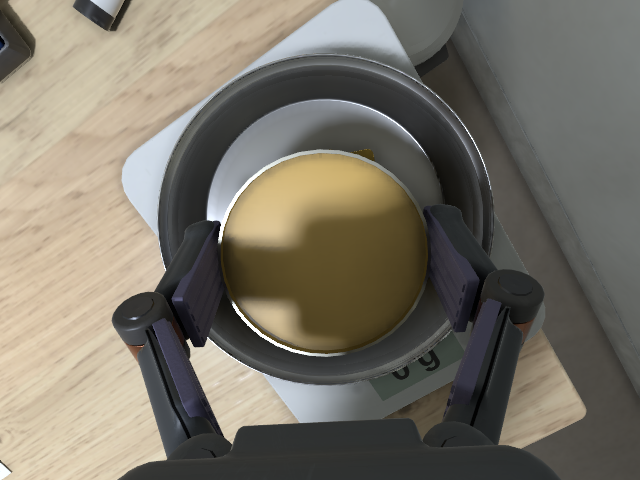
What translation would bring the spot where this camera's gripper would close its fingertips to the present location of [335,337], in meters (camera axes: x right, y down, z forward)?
(0.005, 0.038, 0.001)

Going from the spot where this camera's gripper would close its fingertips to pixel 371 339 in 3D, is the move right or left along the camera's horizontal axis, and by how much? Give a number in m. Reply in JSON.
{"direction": "right", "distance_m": 0.020}

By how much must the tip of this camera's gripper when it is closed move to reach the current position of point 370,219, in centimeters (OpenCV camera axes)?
(1.8, -1.0, -1.0)

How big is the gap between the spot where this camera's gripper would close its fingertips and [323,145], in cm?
6.0

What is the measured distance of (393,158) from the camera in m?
0.170

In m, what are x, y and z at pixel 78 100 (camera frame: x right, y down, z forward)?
(-0.141, -0.082, 0.196)

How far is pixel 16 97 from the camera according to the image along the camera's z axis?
7.72 inches

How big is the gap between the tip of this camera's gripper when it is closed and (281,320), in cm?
3.5

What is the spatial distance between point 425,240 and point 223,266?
0.260ft

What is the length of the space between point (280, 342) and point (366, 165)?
0.078 meters

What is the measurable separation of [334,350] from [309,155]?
79 millimetres

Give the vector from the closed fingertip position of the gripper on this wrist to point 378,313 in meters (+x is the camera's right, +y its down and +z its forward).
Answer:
(0.022, 0.028, -0.001)

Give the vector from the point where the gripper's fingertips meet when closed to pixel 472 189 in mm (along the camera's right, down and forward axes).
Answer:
(67, -25, 14)

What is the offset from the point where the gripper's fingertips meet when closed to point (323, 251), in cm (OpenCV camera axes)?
(0.0, 0.2, -0.6)

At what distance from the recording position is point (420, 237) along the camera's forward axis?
0.421ft

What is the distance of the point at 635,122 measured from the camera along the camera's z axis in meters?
0.584

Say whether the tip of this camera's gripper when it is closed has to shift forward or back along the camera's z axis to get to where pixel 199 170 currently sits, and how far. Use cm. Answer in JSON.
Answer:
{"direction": "forward", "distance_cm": 2.5}

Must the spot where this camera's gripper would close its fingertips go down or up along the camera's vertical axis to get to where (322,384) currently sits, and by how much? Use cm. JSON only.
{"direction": "down", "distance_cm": 6.9}

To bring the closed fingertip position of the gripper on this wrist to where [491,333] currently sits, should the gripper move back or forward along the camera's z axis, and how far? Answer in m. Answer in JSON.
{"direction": "back", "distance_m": 0.054}

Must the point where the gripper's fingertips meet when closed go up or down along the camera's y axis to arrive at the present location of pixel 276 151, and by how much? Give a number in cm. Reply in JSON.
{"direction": "up", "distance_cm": 4.7}
